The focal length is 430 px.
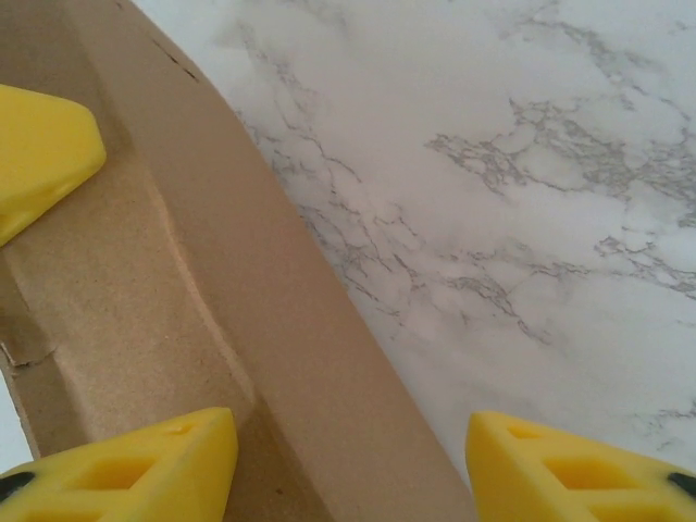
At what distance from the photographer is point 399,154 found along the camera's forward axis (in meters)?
0.28

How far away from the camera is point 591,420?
0.22 meters

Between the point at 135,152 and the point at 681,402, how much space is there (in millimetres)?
260

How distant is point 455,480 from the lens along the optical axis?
8.60 inches

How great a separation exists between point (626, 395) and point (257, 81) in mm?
320

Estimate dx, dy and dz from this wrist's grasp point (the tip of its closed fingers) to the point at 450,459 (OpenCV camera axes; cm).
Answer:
(5.6, 7.2, 14.2)

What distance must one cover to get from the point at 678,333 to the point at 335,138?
0.755 ft

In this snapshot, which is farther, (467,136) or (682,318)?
(467,136)

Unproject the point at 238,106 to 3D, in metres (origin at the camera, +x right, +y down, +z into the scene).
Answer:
(-0.085, -0.123, 0.332)

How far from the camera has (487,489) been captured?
8.0 centimetres

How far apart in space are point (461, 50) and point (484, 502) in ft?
0.91

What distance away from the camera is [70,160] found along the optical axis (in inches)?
3.72

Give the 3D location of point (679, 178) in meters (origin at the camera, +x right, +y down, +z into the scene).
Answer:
(0.178, -0.046, 0.227)

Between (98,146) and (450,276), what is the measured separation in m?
0.20

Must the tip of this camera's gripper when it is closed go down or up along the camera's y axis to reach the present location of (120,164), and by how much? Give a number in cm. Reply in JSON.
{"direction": "up", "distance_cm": 6.3}

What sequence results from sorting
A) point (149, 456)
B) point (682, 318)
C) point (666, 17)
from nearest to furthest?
point (149, 456) → point (682, 318) → point (666, 17)

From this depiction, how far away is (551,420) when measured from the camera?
8.84 inches

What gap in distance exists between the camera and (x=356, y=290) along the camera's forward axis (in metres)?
0.27

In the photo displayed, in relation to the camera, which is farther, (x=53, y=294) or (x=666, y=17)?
(x=666, y=17)

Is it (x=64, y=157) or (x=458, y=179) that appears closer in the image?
(x=64, y=157)

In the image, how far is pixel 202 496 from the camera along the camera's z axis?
7.6cm

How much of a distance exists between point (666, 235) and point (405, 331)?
149mm

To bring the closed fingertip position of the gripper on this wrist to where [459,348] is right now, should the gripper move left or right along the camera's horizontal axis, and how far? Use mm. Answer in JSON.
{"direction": "right", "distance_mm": 64}

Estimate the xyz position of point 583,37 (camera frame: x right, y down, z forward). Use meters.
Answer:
(0.143, -0.138, 0.258)

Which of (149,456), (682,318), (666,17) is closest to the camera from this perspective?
(149,456)

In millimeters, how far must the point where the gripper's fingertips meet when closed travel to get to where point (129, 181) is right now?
84

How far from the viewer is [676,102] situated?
0.23 metres
